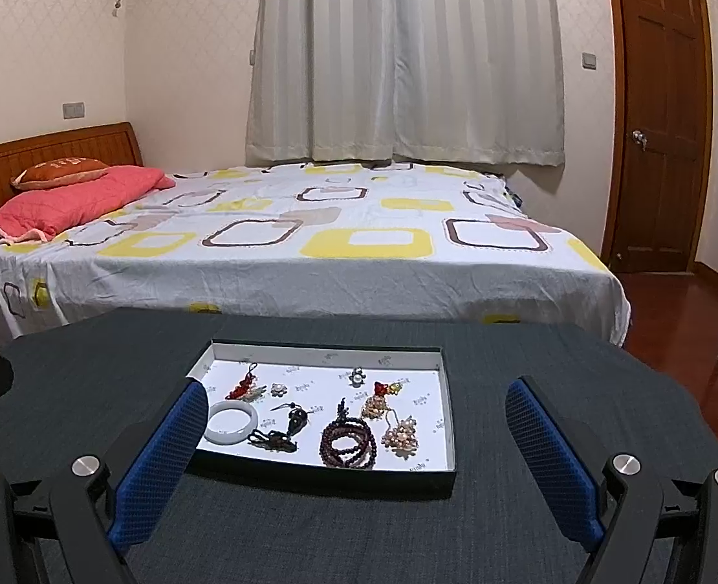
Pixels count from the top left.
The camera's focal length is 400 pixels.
Find the distance between the spot at pixel (x=64, y=168) and the camera. Roughly 1.23 metres from the viewpoint.
depth of the spot at pixel (x=356, y=571) 0.27 metres.
Need the farther of the spot at pixel (x=375, y=532) and the spot at pixel (x=295, y=196) from the camera. The spot at pixel (x=295, y=196) is farther.
How much distance separates the camera from the spot at pixel (x=309, y=359)? Roughly 0.53 metres.
Could you work out the distance between the spot at pixel (x=309, y=359) and the spot at pixel (x=356, y=571)? I get 0.31 metres.
Which sits further from the lens, the spot at pixel (x=491, y=151) or the spot at pixel (x=640, y=354)? My answer is the spot at pixel (x=491, y=151).
